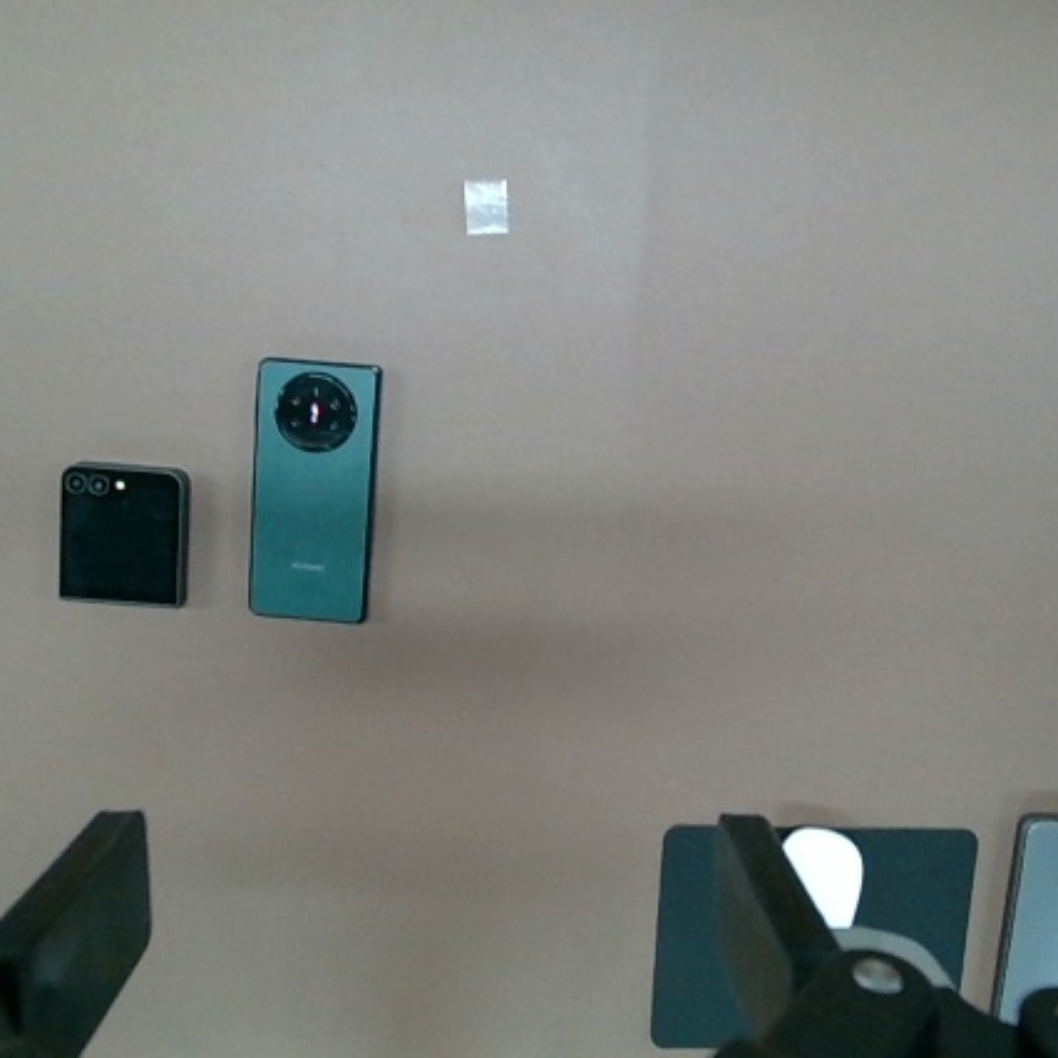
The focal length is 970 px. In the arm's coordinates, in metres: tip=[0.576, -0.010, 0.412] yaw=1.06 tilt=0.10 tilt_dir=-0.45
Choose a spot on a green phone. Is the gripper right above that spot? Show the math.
Green phone: at (319, 411)
Where the gripper would land: (472, 447)
Gap right in the image: about -0.089 m
Gap up in the image: about 0.026 m
Image right, in the arm's axes = (cos(yaw), sin(yaw)) = (cos(1.06), sin(1.06)) = (0.489, 0.872)
Image up, in the arm's axes = (-sin(yaw), cos(yaw)) = (-0.872, 0.489)
Move = gap right * image right + gap up * image up = -0.089 * (0.489, 0.872) + 0.026 * (-0.872, 0.489) = (-0.066, -0.065) m
Goal = tip + move = (0.576, -0.010) + (-0.066, -0.065) = (0.510, -0.075) m
Distance to move = sqrt((-0.066)^2 + (-0.065)^2) = 0.093 m
Lined up (within 0.02 m)? 0.093 >= 0.02, so no
